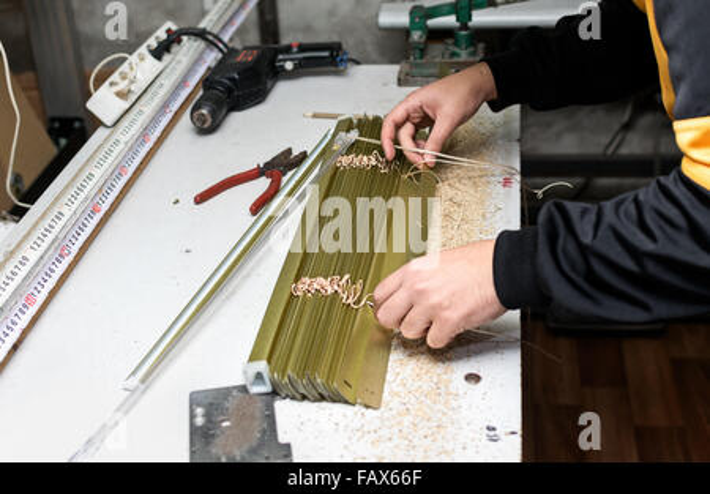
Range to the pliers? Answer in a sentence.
It's about 152 centimetres away.
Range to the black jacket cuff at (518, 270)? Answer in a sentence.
It's about 116 centimetres away.
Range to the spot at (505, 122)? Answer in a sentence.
It's about 162 centimetres away.
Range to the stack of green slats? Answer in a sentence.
It's about 122 centimetres away.
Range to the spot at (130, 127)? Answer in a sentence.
It's about 156 centimetres away.
